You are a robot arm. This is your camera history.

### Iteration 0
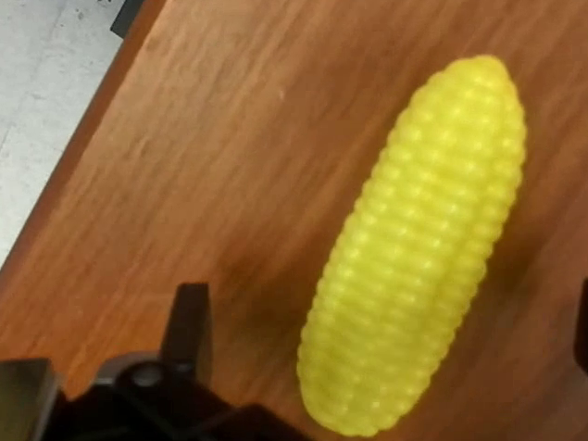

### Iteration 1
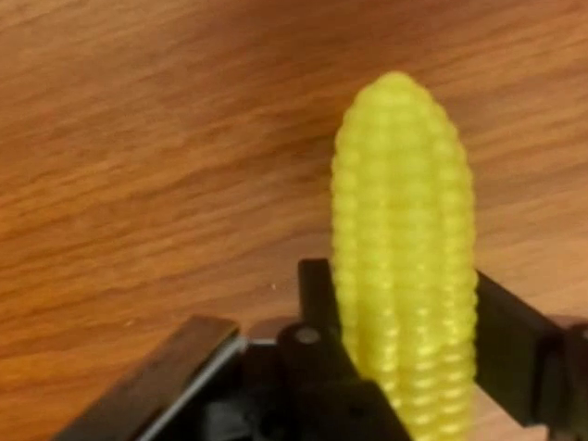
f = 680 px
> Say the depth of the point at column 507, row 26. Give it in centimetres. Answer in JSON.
{"value_cm": 17.6}
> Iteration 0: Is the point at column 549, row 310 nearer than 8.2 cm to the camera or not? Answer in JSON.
{"value": false}
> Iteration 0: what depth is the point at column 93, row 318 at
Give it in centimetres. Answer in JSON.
{"value_cm": 19.8}
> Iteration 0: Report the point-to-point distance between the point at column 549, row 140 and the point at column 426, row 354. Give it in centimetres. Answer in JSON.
{"value_cm": 6.6}
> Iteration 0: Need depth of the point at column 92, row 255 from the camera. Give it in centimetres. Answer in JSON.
{"value_cm": 19.3}
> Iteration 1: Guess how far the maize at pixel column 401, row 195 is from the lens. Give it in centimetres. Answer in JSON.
{"value_cm": 13.7}
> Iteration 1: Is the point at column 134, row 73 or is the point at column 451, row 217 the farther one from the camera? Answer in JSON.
{"value": "point at column 134, row 73"}
